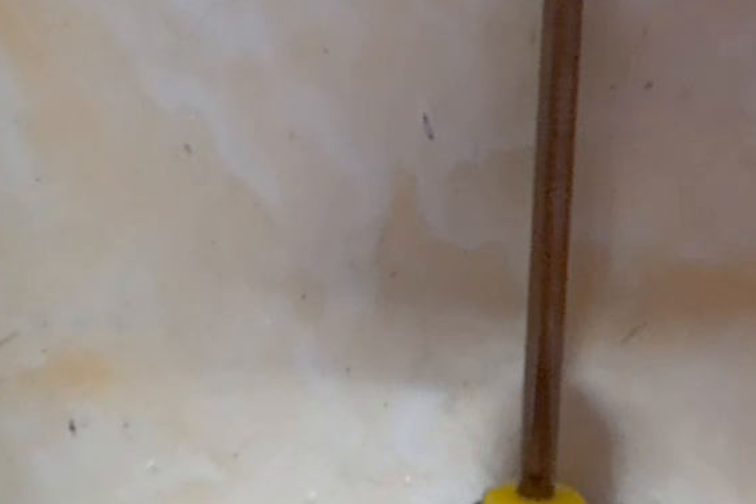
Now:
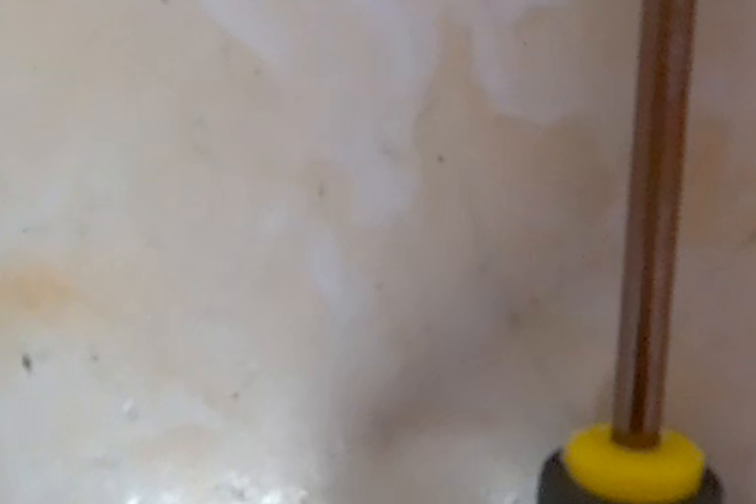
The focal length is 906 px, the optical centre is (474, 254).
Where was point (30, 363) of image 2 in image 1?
[74, 428]
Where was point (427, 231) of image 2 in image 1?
[383, 329]
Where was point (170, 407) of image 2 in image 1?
[183, 465]
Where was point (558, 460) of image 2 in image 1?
out of view
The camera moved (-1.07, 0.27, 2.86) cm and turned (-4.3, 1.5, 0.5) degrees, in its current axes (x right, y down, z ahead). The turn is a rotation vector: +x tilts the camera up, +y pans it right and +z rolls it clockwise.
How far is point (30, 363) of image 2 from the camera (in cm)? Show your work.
Match in image 1: (74, 428)
Lens distortion: small, but non-square pixels can throw off triangulation
Depth by eye ≈ 11.1 cm
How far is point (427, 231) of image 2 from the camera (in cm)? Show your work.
Match in image 1: (383, 329)
Lens distortion: small
With the camera's turn undone = (383, 329) rotated by (4.3, -1.5, -0.5) degrees = (360, 262)
Shift in x = 360 - 427 = -67 px
Pixels from centre = 360 - 474 = -114 px
Depth = (focal length · move right - pixels from centre · move ahead) / shift = (906 · (-1.07) - (-114) · 2.86) / (-67) = (-969.42 - (-326.04)) / (-67) = -643.38 / (-67) = 9.6 cm
